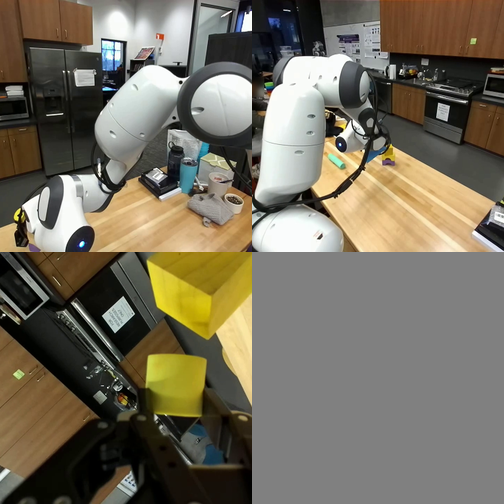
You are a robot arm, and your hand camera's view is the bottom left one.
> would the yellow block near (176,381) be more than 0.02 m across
Yes
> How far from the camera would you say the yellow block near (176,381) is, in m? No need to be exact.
Approximately 0.15 m.
